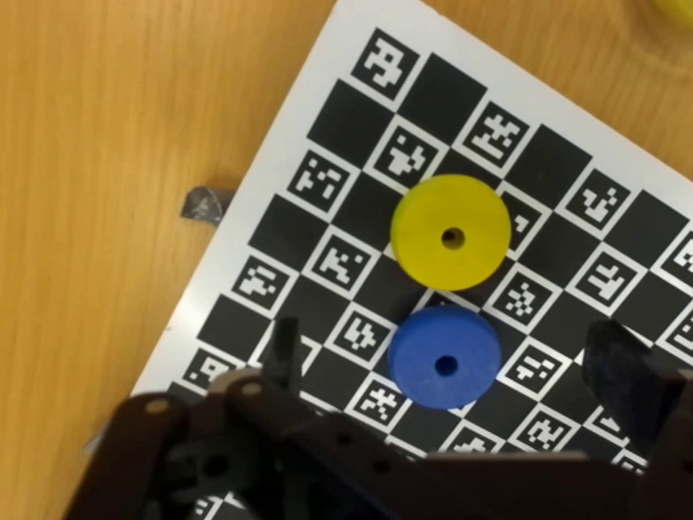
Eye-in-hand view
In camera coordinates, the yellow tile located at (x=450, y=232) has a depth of 17.1 centimeters.
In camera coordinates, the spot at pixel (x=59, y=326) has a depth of 21.1 centimeters.
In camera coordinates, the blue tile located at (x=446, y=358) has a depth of 18.5 centimeters.
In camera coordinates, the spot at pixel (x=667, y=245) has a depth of 17.5 centimeters.
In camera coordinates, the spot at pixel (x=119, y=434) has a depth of 9.8 centimeters.
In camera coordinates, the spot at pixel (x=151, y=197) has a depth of 19.3 centimeters.
